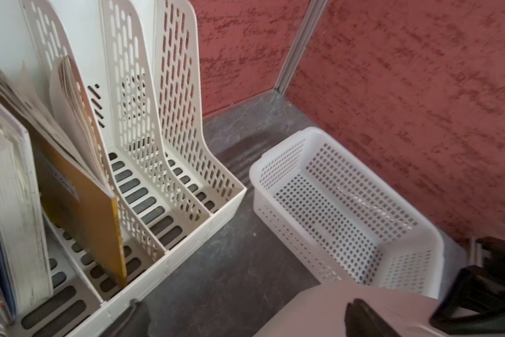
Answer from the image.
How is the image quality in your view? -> The view is fairly soft and a bit dim, though the main objects are still easy to make out.
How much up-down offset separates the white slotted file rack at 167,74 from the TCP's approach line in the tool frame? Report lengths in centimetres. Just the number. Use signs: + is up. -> 4.7
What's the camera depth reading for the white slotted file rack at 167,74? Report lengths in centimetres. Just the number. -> 41.1
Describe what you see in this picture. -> A white slotted file holder with some papers and folders stands on a grey surface beside an empty white perforated basket, with reddish textured panels behind them.
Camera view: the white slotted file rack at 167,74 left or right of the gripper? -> left
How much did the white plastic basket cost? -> I can't tell its price from the photo.
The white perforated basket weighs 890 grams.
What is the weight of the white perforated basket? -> The white perforated basket weighs 890 grams.
